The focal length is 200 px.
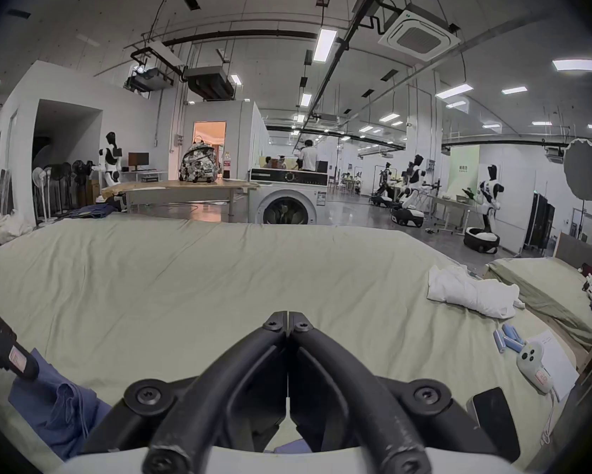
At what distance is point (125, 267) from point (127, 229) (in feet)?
1.222

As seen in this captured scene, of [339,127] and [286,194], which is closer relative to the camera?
[286,194]

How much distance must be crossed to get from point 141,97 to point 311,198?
6350mm

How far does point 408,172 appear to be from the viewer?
12.946 feet

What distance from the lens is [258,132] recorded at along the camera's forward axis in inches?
265.80

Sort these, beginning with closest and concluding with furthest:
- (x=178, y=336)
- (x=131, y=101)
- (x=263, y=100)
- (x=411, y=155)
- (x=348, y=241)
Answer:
(x=178, y=336) < (x=348, y=241) < (x=131, y=101) < (x=411, y=155) < (x=263, y=100)

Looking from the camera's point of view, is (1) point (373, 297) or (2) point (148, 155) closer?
(1) point (373, 297)

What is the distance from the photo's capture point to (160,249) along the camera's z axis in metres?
0.565

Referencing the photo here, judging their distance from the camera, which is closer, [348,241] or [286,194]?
[348,241]

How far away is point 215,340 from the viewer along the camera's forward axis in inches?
11.56

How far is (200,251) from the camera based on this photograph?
0.600 meters

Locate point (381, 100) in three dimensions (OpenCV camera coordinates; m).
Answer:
(3.682, -5.623, 6.672)

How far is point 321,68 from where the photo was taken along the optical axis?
5.921 metres

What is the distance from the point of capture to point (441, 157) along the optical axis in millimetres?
5271

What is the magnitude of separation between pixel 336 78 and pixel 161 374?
30.557 feet

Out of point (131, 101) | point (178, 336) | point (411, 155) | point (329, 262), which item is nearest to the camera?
point (178, 336)

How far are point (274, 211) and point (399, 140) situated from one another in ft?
27.196

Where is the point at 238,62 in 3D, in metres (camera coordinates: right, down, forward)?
(-2.072, -6.393, 5.326)

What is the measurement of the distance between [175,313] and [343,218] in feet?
14.154

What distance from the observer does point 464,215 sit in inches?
156.29

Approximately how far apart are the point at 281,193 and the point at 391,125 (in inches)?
321.89

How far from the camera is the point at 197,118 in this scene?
531.5 cm

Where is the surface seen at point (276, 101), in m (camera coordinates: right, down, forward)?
(-0.776, -5.760, 7.276)
